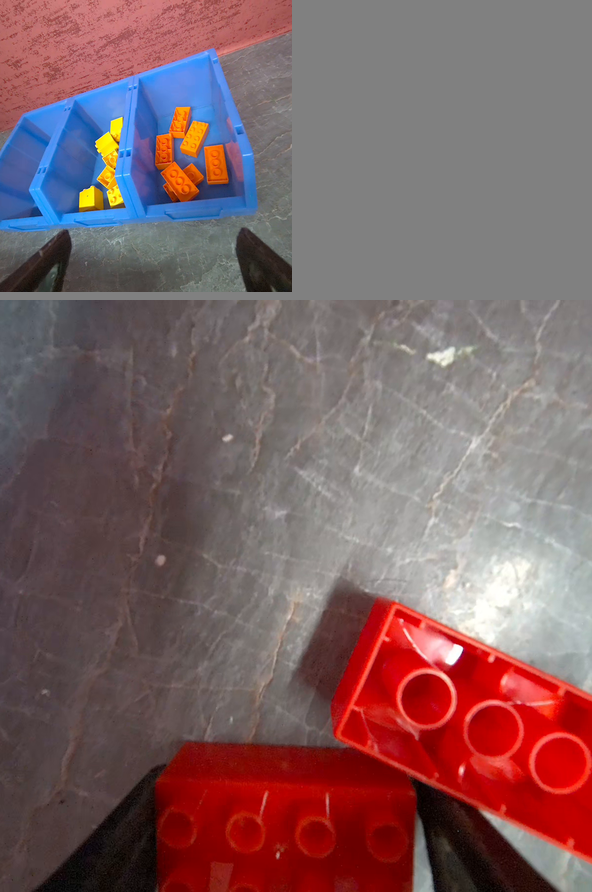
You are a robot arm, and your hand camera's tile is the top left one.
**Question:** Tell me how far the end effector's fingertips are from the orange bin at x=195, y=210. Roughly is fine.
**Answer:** Around 14 centimetres.

